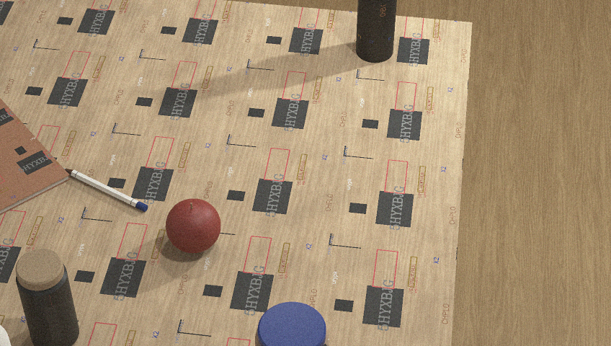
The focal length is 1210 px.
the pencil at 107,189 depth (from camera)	1.7 m
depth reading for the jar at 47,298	1.4 m
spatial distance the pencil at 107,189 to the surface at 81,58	0.3 m
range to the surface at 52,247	1.6 m
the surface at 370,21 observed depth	1.9 m
